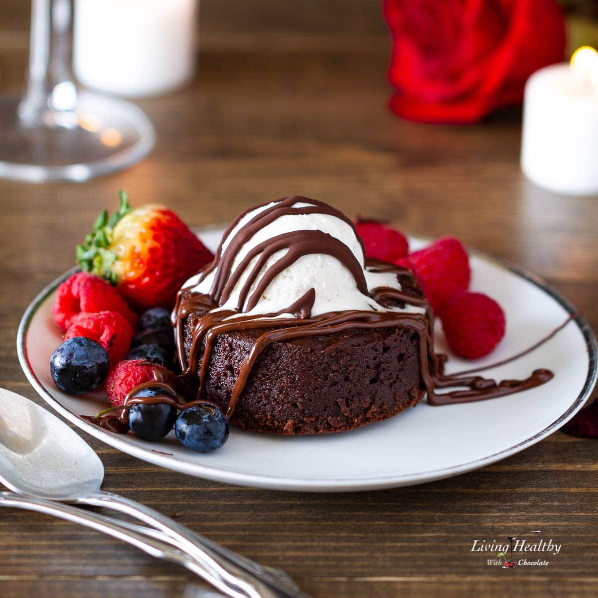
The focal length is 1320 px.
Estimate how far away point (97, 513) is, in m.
0.36
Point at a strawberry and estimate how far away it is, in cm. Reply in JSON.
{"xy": [142, 252], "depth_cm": 43.6}
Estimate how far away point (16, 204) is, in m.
0.56
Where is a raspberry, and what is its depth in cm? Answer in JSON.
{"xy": [87, 299], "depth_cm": 42.1}
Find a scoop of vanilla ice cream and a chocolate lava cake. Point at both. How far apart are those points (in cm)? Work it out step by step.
Scoop of vanilla ice cream: pixel (304, 269), depth ≈ 39.2 cm
Chocolate lava cake: pixel (316, 376), depth ≈ 38.9 cm
Gap in the image plane ≈ 3.2 cm
Depth gap = 39.2 − 38.9 = 0.3 cm
Total distance = √(gap in the image plane² + depth gap²) = √(3.2² + 0.3²) = 3.2 cm
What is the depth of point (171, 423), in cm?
37.5
